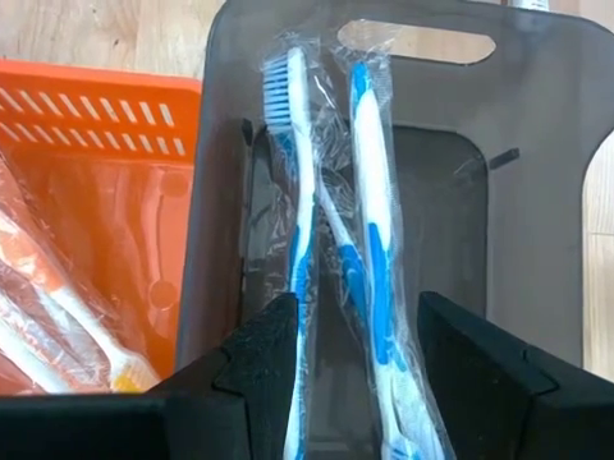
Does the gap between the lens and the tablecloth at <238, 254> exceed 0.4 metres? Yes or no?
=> Tablecloth not found
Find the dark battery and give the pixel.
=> Can't see any dark battery
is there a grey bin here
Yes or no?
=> Yes
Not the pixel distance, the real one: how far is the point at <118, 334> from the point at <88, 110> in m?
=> 0.086 metres
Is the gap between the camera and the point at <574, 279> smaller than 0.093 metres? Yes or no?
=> No
